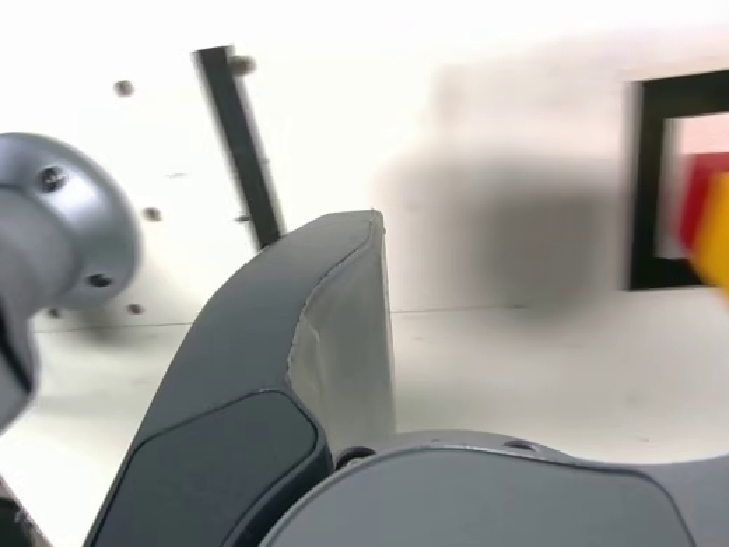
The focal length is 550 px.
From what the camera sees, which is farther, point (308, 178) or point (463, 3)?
point (308, 178)

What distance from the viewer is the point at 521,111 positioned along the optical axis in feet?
0.789

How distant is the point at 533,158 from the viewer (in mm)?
250

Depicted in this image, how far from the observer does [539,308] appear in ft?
0.954

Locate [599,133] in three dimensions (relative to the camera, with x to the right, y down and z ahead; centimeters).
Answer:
(10.5, -6.2, 24.0)

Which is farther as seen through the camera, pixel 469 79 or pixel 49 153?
pixel 49 153

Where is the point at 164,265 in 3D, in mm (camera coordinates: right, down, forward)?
(-115, -5, 315)

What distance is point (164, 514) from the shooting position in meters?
0.062

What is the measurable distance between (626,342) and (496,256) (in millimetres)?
89

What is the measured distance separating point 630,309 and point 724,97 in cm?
11.1

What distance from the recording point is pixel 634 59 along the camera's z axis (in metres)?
0.222

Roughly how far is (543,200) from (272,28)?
0.148 meters

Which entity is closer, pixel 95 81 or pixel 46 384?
pixel 95 81

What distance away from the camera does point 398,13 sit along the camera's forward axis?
22.8 cm

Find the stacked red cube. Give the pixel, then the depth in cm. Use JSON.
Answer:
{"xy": [724, 175], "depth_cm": 21.1}

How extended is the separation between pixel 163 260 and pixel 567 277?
0.222m

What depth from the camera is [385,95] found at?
24.6 cm

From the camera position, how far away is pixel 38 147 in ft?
0.908
